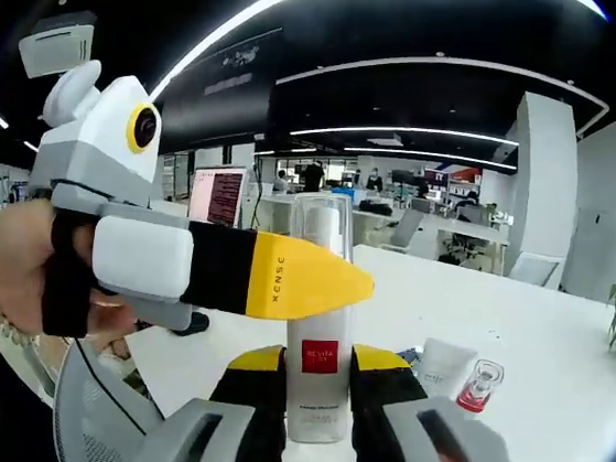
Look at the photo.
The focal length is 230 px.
What's the range from the camera to the white tube at pixel <446, 365>? Report lengths in meters. Round it. Roughly 0.18 m.
Estimate the real-world distance between the spot at pixel <150, 335> and the bottle at pixel <320, 344>. Report lengths in meters. Round it. Roughly 0.53 m.
The small red-capped vial at pixel <476, 386> or the bottle at pixel <320, 344>, farther from camera? The small red-capped vial.
Does the spot at pixel <309, 257> or the spot at pixel <415, 297> sit farther from the camera? The spot at pixel <415, 297>.
Please determine how far apart the small red-capped vial at pixel <476, 386> and the white tube at pixel <446, 365> are. Report lengths in meters. Round it. Roughly 0.05 m.
How far from the camera would you say the spot at pixel <496, 254> is? Report lengths in meters. Round it. Roughly 2.73 m.
Give the depth of the spot at pixel <150, 335> relative to the camera. Report lengths in meters. Round it. Roughly 0.41 m.
